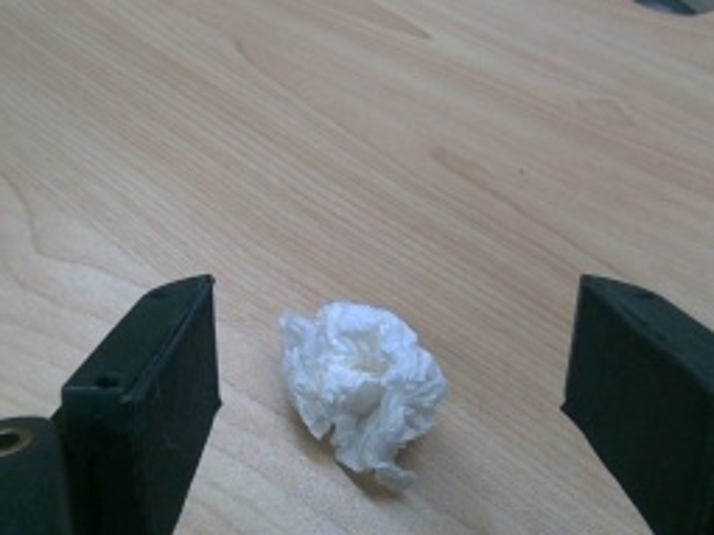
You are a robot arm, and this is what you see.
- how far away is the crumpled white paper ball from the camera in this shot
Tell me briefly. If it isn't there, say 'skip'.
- Roughly 13.4 cm from the viewpoint.
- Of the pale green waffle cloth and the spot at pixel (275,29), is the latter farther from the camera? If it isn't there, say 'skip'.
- skip
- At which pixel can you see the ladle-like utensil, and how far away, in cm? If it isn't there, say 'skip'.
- skip
